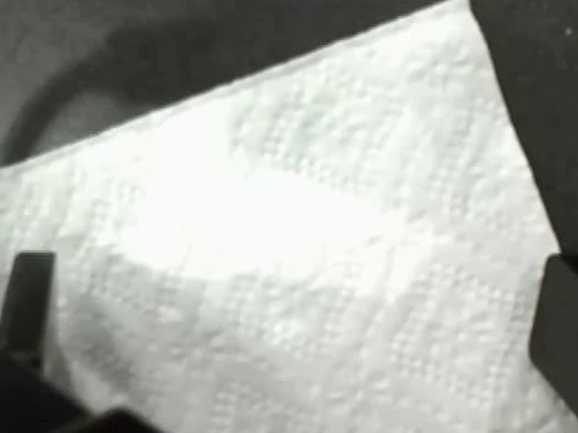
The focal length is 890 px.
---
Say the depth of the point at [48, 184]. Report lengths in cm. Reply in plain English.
The range from the camera to the point at [48, 184] is 16.3 centimeters.
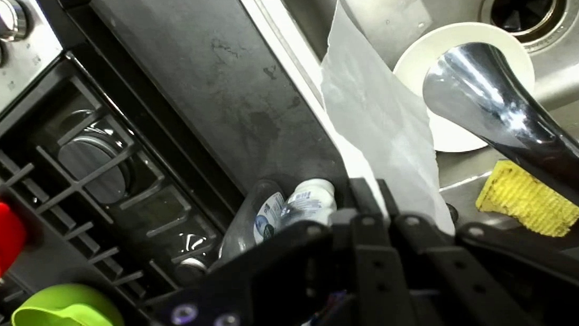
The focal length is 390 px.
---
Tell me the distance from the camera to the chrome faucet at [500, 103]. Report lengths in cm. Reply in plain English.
The chrome faucet at [500, 103] is at a depth of 26.4 centimeters.
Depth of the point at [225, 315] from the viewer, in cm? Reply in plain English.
The camera sees the point at [225, 315] at a depth of 8.7 centimeters.
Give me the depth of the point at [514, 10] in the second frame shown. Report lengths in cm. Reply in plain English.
The distance between the lens and the point at [514, 10] in the second frame shown is 54.3 centimeters.
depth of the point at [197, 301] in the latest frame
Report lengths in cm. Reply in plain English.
In camera coordinates, the point at [197, 301] in the latest frame has a depth of 9.0 centimeters.
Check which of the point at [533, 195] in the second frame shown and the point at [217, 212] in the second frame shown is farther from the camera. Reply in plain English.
Of the point at [533, 195] in the second frame shown and the point at [217, 212] in the second frame shown, the more remote from the camera is the point at [217, 212] in the second frame shown.
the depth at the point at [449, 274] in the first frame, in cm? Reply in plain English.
Looking through the camera, the point at [449, 274] in the first frame is about 17.2 centimeters away.
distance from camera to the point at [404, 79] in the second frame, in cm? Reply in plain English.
Relative to the camera, the point at [404, 79] in the second frame sits at a depth of 52.7 centimeters.
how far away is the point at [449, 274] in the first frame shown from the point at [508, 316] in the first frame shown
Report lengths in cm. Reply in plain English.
The Euclidean distance from the point at [508, 316] in the first frame shown to the point at [449, 274] in the first frame shown measures 1.4 centimeters.
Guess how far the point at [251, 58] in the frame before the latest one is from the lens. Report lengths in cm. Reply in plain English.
The point at [251, 58] in the frame before the latest one is at a depth of 17.1 centimeters.
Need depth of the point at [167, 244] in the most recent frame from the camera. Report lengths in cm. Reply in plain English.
The distance between the lens and the point at [167, 244] in the most recent frame is 61.2 centimeters.
